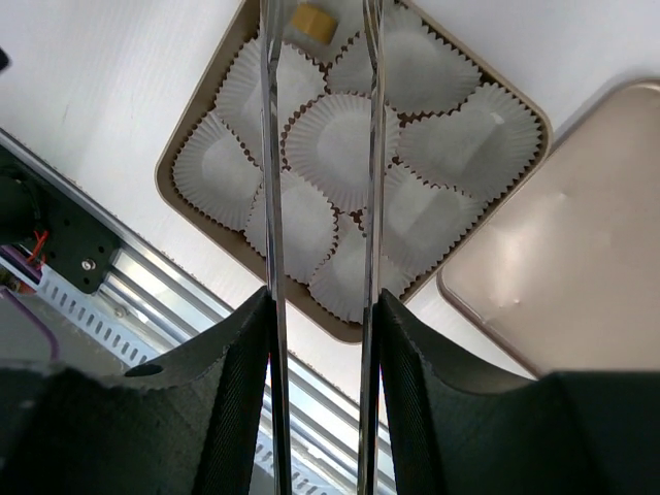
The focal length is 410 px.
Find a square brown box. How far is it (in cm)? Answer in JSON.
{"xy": [241, 30], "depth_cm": 24.4}
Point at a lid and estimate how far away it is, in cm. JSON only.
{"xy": [555, 275], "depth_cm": 28.0}
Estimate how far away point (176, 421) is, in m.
0.05
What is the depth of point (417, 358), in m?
0.09
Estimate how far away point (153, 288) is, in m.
0.37
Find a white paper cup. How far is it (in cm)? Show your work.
Location: (326, 143)
Edges: (326, 195), (328, 94)
Apparent size = √((328 − 326)² + (195 − 94)²) = 101 px
Physical size ≈ 6.4 cm
Distance = focal length × physical size ÷ apparent size = 410 × 6.4 ÷ 101 = 26.0 cm
